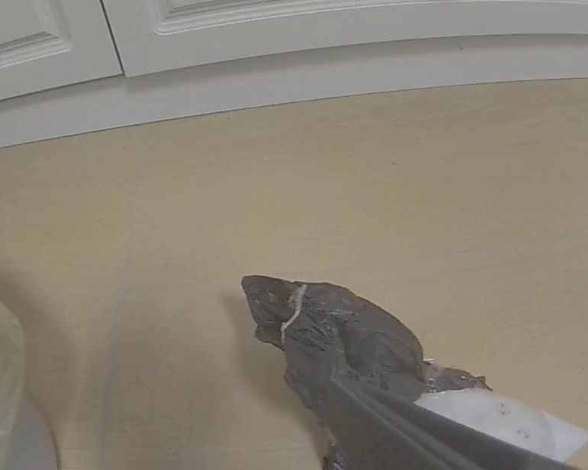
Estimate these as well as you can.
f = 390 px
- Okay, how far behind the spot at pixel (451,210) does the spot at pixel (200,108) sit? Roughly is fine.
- Around 8 centimetres, I think.
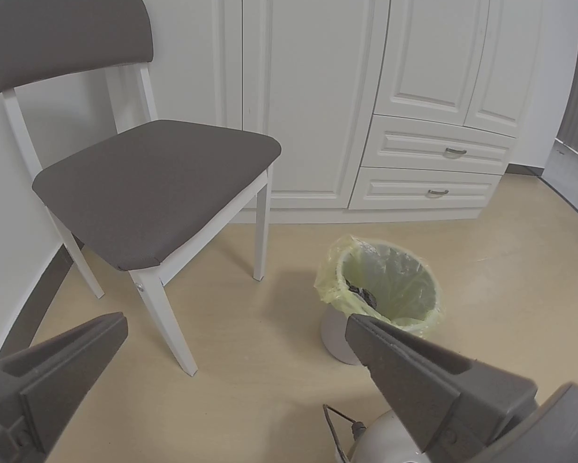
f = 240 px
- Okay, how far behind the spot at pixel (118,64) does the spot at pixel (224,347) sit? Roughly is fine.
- Around 19 centimetres, I think.
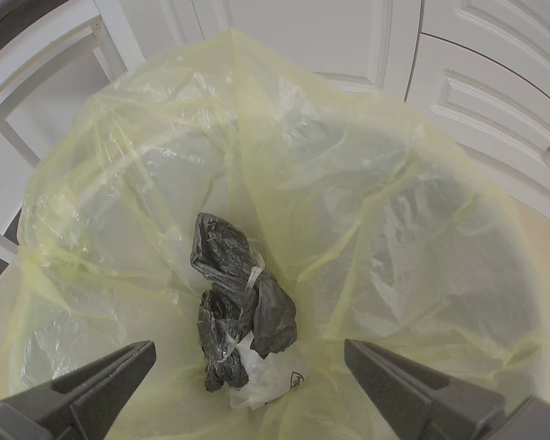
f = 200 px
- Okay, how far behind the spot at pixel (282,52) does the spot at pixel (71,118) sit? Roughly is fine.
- Around 15 centimetres, I think.
